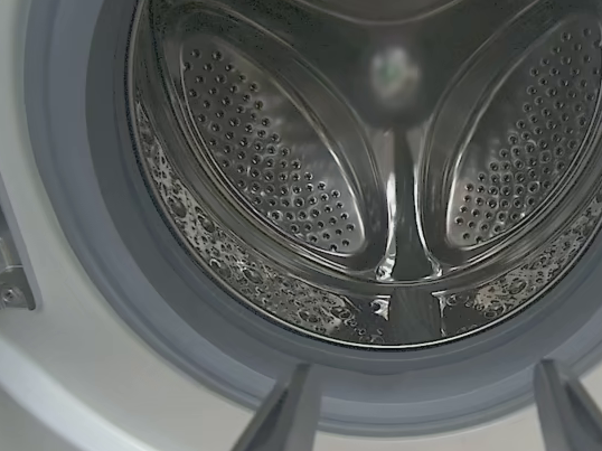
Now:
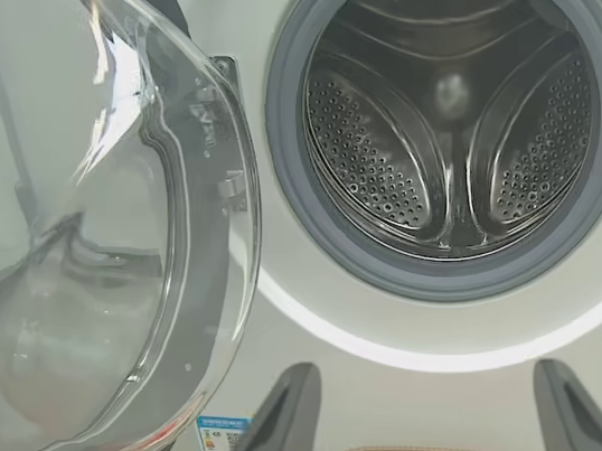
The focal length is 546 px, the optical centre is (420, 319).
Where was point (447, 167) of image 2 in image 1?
[386, 177]
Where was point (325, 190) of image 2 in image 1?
[166, 268]
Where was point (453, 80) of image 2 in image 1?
[396, 55]
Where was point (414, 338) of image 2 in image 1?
out of view
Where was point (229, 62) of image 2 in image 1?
out of view
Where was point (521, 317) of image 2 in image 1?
out of view
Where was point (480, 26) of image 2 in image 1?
out of view
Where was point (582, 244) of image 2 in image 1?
out of view
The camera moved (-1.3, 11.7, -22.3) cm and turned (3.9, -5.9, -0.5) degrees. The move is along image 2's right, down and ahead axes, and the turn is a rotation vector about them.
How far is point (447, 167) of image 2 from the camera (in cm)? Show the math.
Same point in image 1: (386, 177)
Lens distortion: small
Without the rotation = (386, 177) rotated by (-3.9, 5.9, 0.5) degrees = (443, 216)
Shift in y = 216 - 167 = 49 px
Pixels from centre = 216 - 319 = -103 px
Depth = (focal length × move down - pixels from centre × move ahead) / shift = (546 × 11.7 - (-103) × (-22.3)) / 49 = (6388.2 - 2296.9) / 49 = 4091.3 / 49 = 83.5 cm
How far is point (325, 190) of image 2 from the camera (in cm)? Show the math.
Same point in image 1: (166, 268)
Lens distortion: small
Without the rotation = (166, 268) rotated by (-3.9, 5.9, 0.5) degrees = (233, 305)
Shift in y = 305 - 190 = 115 px
Pixels from centre = 305 - 319 = -14 px
Depth = (focal length × move down - pixels from centre × move ahead) / shift = (546 × 11.7 - (-14) × (-22.3)) / 115 = (6388.2 - 312.2) / 115 = 6076 / 115 = 52.8 cm
